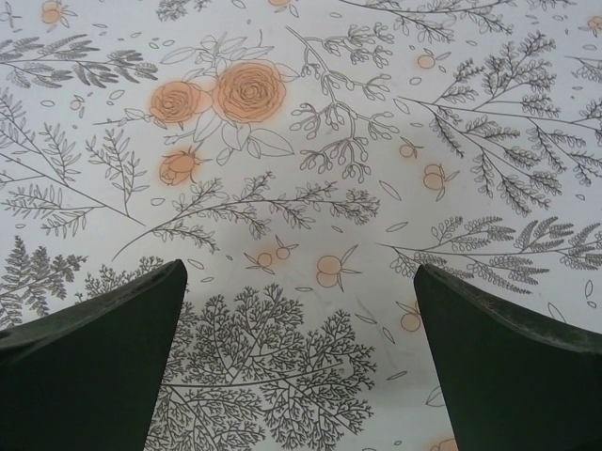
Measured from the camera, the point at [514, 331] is 3.2 in away.
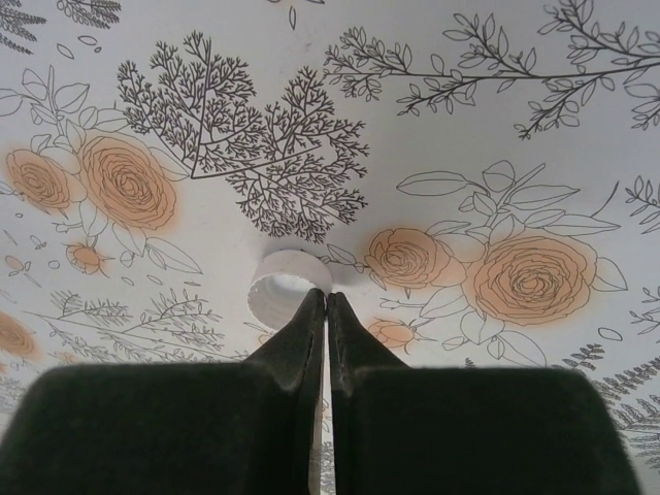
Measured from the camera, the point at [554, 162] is 4.3 in away.
